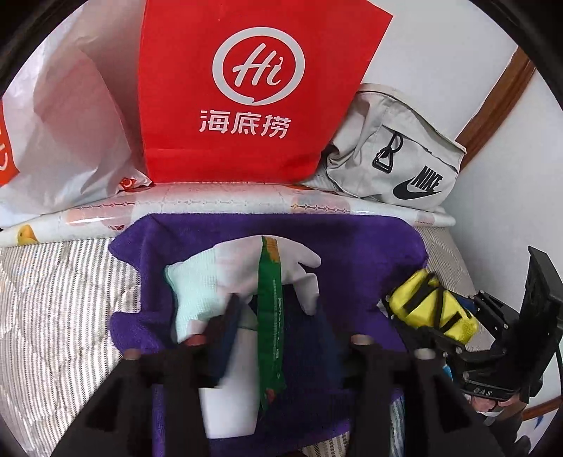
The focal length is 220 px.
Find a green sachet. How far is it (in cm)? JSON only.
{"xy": [270, 316], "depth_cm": 12.6}
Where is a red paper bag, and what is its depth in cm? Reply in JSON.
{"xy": [246, 88], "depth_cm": 16.3}
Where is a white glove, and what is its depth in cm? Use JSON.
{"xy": [225, 278], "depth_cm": 14.2}
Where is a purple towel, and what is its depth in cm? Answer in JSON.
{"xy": [352, 253], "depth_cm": 26.0}
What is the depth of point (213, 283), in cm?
14.1
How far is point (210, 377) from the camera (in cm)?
7.0
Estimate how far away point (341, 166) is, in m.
0.304
